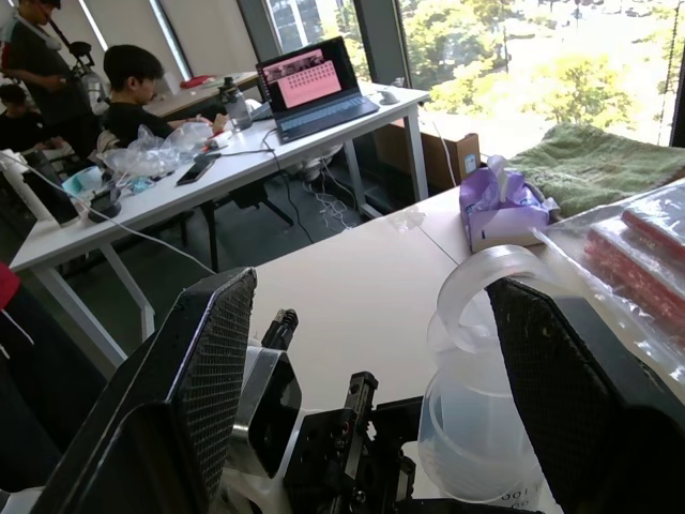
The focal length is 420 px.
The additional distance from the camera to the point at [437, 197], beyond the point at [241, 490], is 50 centimetres.
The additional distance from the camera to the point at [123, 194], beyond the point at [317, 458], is 114 centimetres.
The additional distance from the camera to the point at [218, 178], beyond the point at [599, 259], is 77 centimetres.
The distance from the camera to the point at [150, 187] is 130 centimetres.
